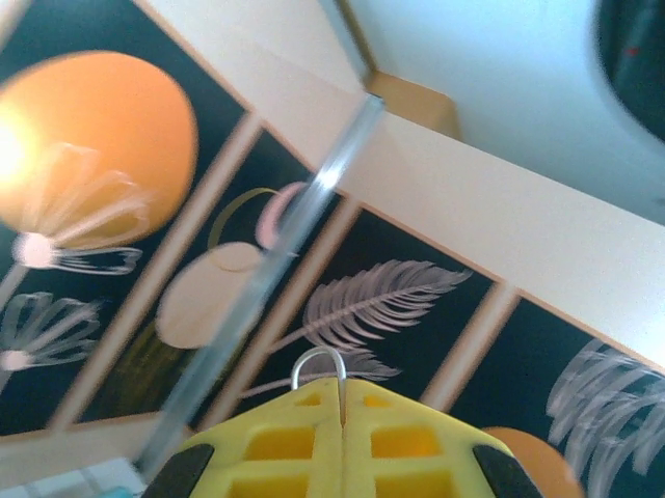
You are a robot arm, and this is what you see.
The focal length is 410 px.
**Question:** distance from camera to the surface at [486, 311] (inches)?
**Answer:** 28.5 in

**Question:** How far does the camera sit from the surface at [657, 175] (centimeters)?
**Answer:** 247.7 cm

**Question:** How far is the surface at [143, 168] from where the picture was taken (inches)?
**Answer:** 22.0 in

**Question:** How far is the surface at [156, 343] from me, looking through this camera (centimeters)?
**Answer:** 76.2 cm

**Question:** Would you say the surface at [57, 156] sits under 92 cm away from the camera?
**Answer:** Yes

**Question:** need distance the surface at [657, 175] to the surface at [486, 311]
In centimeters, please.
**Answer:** 251.6 cm

